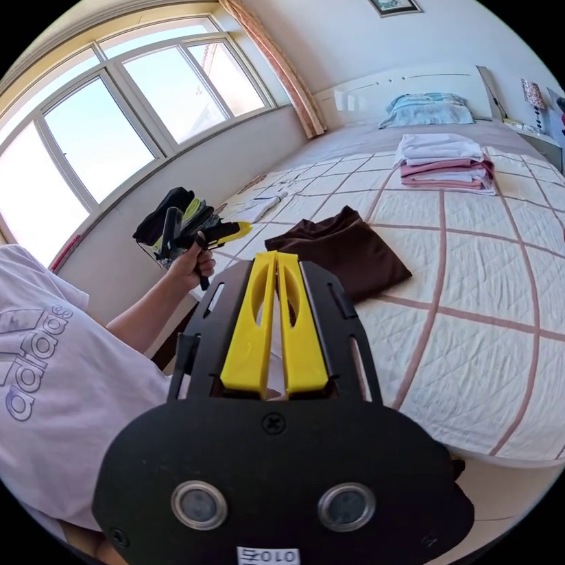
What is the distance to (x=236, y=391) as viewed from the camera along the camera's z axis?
0.060 meters

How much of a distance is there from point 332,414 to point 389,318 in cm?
27.0

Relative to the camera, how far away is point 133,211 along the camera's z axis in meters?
1.006

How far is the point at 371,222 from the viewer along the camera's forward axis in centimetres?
43.6

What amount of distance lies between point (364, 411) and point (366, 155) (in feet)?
3.619

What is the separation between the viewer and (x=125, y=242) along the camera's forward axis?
39.94 inches

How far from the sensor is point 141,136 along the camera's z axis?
99.2 centimetres

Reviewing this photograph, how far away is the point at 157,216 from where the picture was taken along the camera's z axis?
2.567 ft

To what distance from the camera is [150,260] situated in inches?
45.10

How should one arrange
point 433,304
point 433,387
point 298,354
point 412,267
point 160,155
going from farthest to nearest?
point 160,155
point 412,267
point 433,304
point 433,387
point 298,354

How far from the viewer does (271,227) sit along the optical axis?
2.198ft

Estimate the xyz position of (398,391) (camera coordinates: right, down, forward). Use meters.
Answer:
(0.161, 0.150, 0.211)

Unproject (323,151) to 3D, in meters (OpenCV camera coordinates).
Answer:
(0.317, -0.987, 1.233)

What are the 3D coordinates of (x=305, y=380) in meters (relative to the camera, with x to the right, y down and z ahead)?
(0.008, 0.034, 0.061)

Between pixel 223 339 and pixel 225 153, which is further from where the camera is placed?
pixel 225 153

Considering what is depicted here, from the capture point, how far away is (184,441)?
0.038 m

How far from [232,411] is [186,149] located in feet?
5.432

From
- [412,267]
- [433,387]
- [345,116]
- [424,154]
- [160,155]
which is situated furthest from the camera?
[345,116]

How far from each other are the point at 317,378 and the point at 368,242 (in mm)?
364

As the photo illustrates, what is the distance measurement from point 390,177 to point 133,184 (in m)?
1.494

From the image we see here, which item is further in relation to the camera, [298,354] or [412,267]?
[412,267]

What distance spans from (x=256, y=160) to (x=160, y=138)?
85.6cm

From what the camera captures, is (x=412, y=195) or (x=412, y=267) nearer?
(x=412, y=267)
